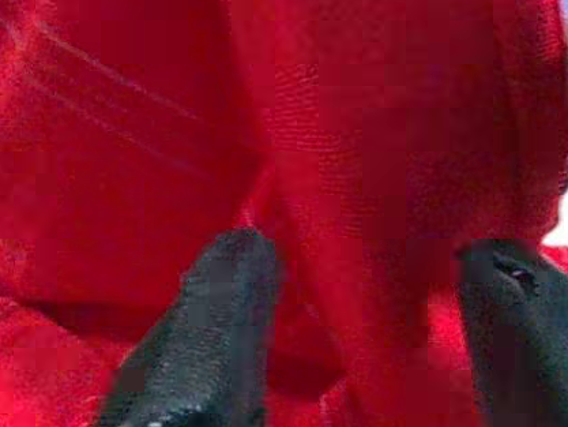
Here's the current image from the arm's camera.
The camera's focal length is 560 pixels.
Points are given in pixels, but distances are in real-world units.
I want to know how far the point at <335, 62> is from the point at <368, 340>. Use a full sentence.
The actual distance between the point at <335, 62> and the point at <368, 340> is close to 5.9 cm.

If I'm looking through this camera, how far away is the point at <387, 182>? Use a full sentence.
The point at <387, 182> lies at roughly 9.9 cm from the camera.

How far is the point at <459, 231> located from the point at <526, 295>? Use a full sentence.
Measured in 3D, the distance from the point at <459, 231> to the point at <526, 295> is 3.0 cm.

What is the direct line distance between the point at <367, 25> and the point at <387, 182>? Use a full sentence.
From the point at <367, 25> to the point at <387, 182> it is 2.7 cm.

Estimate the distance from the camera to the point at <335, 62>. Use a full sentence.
The camera is separated from the point at <335, 62> by 9.1 cm.

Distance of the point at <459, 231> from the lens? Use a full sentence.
From where the picture was taken, the point at <459, 231> is about 10.1 cm away.

